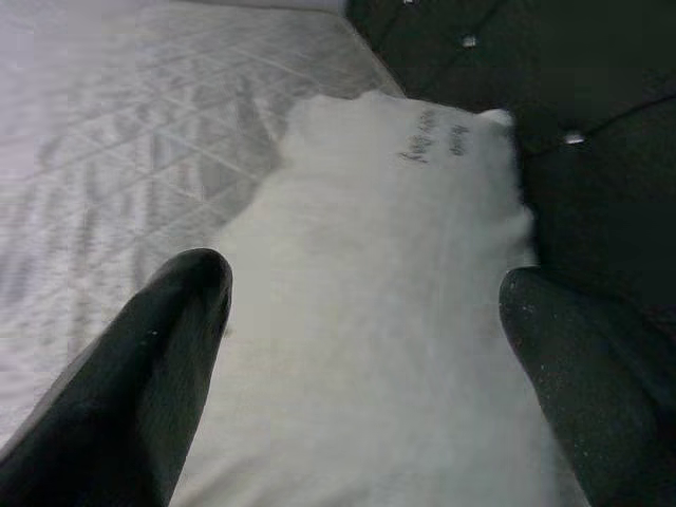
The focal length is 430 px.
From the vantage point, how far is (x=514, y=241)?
1.378 feet

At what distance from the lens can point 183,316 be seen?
2.93 inches

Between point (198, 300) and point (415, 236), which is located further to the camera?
point (415, 236)

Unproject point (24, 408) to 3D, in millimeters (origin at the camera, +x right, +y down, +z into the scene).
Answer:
(-280, 136, 381)

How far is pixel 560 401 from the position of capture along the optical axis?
8.0 cm

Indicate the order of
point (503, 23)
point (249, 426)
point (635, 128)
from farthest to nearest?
point (503, 23)
point (635, 128)
point (249, 426)

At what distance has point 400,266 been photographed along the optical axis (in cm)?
34.3

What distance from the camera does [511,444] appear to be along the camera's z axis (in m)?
0.275

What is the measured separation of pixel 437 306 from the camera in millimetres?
325

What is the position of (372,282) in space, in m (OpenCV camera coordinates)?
(0.023, 0.022, 0.332)

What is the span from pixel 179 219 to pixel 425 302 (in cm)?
38.6

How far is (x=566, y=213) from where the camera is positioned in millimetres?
547

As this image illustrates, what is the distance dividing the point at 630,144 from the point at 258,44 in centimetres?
86.4

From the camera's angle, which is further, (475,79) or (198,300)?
(475,79)

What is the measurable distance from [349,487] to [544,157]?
0.493m

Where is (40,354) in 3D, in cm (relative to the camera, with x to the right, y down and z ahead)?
(-29.2, 9.7, 41.8)

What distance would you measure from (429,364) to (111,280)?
379mm

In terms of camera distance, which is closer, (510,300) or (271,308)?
(510,300)

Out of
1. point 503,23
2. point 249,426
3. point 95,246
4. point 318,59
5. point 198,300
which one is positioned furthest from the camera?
point 318,59

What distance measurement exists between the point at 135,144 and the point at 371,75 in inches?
22.35

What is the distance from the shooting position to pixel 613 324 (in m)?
0.071

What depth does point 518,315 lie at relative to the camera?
0.097 metres

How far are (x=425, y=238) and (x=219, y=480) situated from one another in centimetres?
23.6
